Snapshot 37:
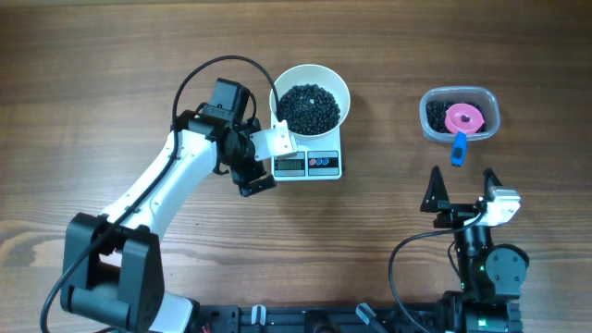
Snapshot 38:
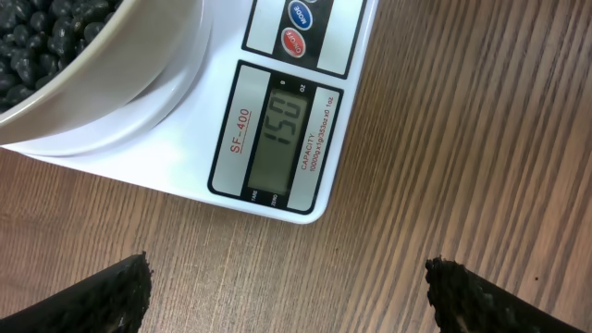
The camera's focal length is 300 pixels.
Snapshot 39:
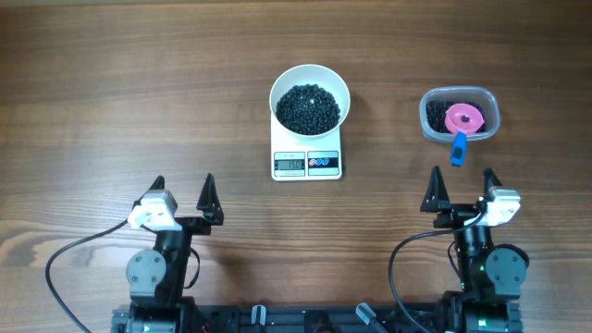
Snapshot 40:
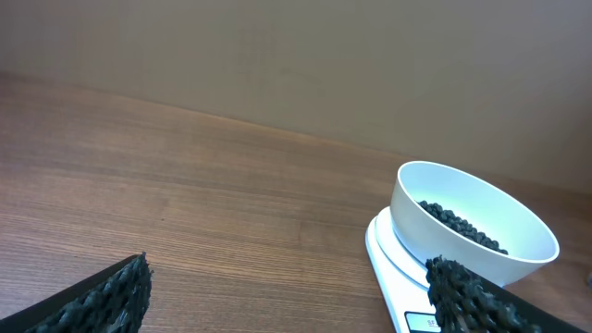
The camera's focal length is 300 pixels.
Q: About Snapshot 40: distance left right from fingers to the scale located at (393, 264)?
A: The left/right gap between the gripper fingers and the scale located at (393, 264) measures 10.4 cm right.
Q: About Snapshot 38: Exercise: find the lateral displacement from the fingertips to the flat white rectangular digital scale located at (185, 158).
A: In the left-right direction, the flat white rectangular digital scale located at (185, 158) is displaced from the claw by 5.5 cm left.
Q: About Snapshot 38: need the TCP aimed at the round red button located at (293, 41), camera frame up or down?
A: Judging by the wrist camera, the tool tip reaches alignment with the round red button located at (293, 41) by moving up.
